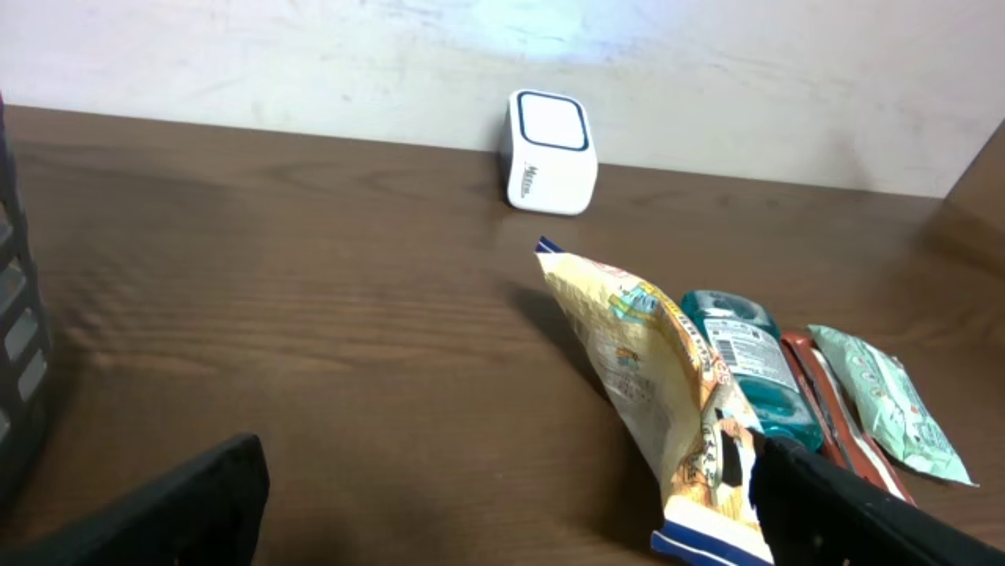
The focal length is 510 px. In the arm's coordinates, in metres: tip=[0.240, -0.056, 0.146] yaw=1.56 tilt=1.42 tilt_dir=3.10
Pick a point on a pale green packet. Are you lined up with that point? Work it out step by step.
Pale green packet: pixel (899, 423)
Spot straight below the gripper: below the picture
Offset right in the picture ≈ 0.289 m
Offset up in the picture ≈ 0.160 m
Picture right, in the arm's axes = (cos(yaw), sin(yaw)) = (cos(1.56), sin(1.56)) = (0.011, 1.000)
Picture up, in the arm's axes = (-sin(yaw), cos(yaw)) = (-1.000, 0.011)
Move = offset right × picture right + offset up × picture up = 0.289 × (0.011, 1.000) + 0.160 × (-1.000, 0.011) = (-0.157, 0.291) m
Goal = tip + move = (0.240, -0.056) + (-0.157, 0.291) = (0.083, 0.235) m
Distance to move = √((-0.157)² + 0.291²) = 0.331 m
Lined up (within 0.02 m)? 0.331 ≥ 0.02, so no
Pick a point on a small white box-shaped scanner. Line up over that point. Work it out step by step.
Small white box-shaped scanner: pixel (545, 147)
Spot straight below the gripper: below the picture
Offset right in the picture ≈ 0.056 m
Offset up in the picture ≈ 0.428 m
Picture right, in the arm's axes = (cos(yaw), sin(yaw)) = (cos(1.56), sin(1.56)) = (0.011, 1.000)
Picture up, in the arm's axes = (-sin(yaw), cos(yaw)) = (-1.000, 0.011)
Move = offset right × picture right + offset up × picture up = 0.056 × (0.011, 1.000) + 0.428 × (-1.000, 0.011) = (-0.427, 0.061) m
Goal = tip + move = (0.240, -0.056) + (-0.427, 0.061) = (-0.187, 0.005) m
Distance to move = √((-0.427)² + 0.061²) = 0.431 m
Lined up before moving (within 0.02 m)? 0.431 ≥ 0.02, so no
